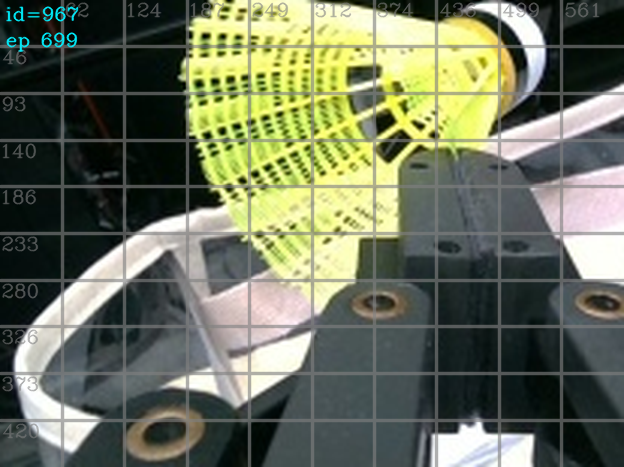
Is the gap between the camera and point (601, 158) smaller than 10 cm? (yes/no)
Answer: No.
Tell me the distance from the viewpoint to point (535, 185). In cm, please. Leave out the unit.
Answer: 25.1
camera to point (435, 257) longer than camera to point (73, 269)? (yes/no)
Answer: No.
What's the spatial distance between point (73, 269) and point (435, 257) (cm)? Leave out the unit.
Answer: 158.9
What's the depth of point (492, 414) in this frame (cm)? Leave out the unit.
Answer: 8.7
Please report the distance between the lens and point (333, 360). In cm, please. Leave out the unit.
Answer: 6.7
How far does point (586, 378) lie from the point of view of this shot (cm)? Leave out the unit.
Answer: 6.3
